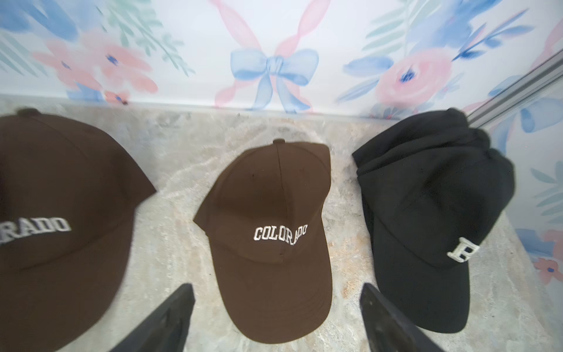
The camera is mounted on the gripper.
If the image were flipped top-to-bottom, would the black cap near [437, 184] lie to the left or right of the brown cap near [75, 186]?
right
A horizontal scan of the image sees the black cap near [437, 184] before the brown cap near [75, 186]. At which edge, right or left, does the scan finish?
left
